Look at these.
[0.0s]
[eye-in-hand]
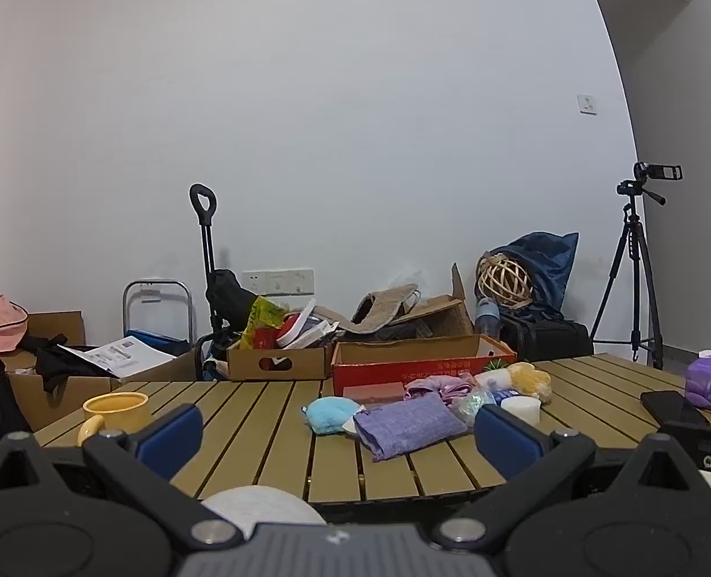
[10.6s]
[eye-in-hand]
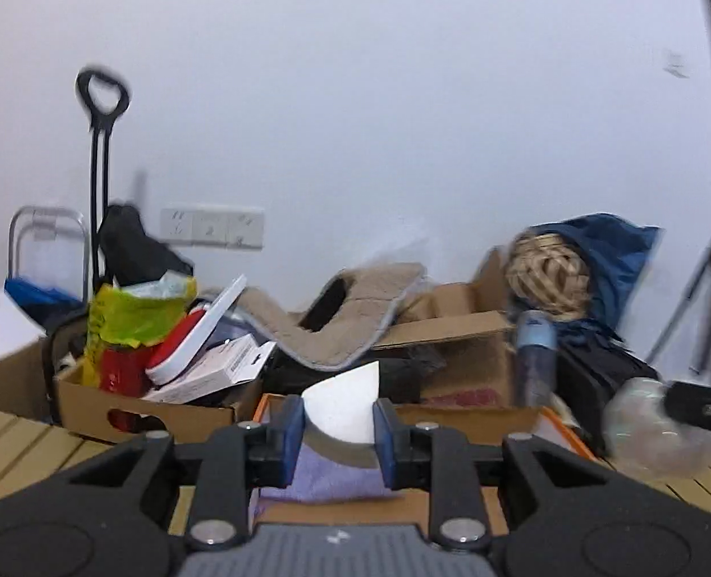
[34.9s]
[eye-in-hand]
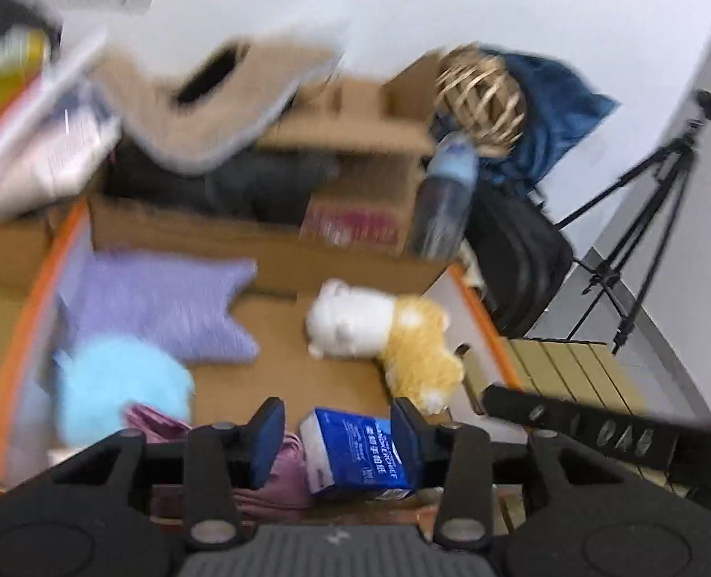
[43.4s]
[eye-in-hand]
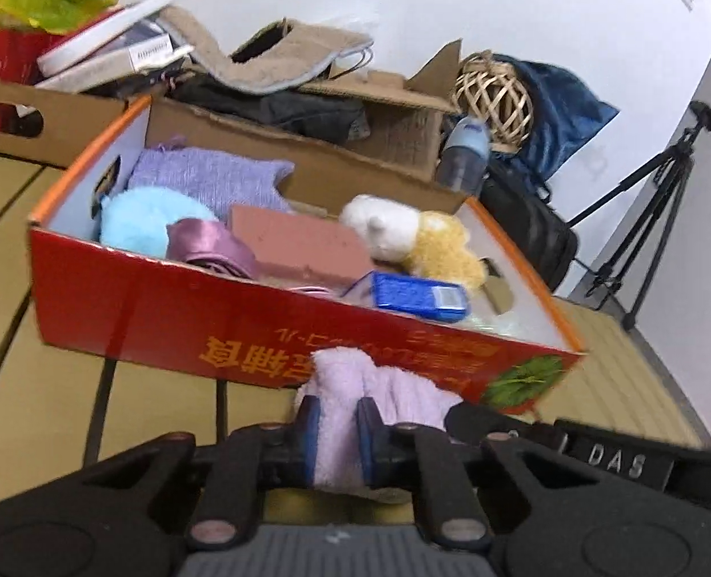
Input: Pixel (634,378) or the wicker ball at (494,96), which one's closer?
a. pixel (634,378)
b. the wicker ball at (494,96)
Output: a
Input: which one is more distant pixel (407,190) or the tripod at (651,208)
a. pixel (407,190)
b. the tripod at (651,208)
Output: b
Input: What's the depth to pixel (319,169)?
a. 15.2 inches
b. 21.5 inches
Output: a
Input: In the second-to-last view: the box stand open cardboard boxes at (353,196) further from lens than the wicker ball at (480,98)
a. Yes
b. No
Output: b
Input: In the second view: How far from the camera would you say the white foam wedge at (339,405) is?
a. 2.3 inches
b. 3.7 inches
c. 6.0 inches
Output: c
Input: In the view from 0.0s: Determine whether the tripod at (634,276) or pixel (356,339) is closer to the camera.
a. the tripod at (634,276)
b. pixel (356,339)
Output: b
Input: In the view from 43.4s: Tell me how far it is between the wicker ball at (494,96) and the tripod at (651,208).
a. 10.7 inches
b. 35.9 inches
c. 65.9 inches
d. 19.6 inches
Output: d
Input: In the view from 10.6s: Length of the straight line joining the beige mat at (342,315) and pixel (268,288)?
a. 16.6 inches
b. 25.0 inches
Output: a
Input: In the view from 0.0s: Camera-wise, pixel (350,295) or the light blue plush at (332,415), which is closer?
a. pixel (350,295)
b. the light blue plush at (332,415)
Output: b
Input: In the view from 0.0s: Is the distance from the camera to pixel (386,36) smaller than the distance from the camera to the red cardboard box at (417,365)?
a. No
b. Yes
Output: a
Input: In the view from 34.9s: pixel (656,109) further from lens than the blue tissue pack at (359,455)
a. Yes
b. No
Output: a
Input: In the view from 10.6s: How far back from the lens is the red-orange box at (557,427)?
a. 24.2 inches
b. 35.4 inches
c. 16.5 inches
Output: c
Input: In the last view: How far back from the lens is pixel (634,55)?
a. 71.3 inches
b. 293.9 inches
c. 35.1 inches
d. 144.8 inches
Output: c
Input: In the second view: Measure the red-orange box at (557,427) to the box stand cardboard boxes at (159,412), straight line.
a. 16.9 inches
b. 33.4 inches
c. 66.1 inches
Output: a
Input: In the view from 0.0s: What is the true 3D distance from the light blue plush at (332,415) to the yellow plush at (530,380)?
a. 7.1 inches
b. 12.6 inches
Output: b
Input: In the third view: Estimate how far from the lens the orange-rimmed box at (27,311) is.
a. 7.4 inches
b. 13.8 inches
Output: a
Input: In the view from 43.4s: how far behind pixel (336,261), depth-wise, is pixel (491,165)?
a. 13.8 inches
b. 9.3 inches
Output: a
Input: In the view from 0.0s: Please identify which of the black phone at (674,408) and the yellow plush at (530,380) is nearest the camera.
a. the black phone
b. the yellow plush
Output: a
